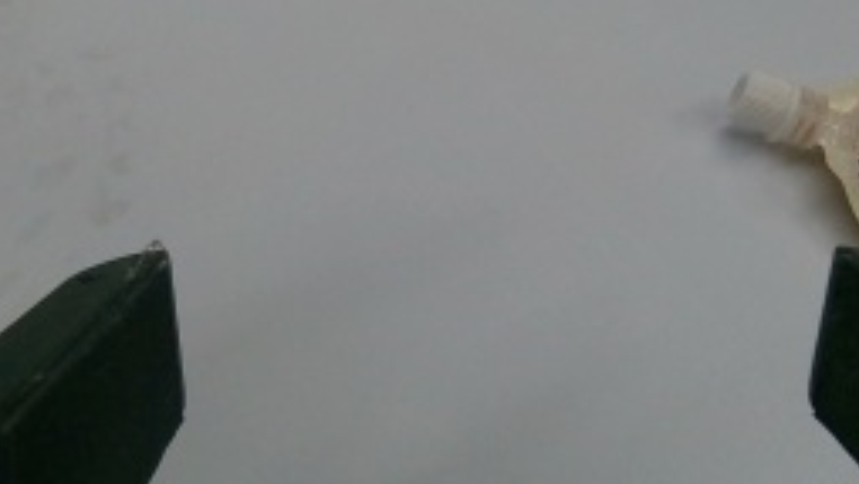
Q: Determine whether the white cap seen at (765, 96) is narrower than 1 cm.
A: no
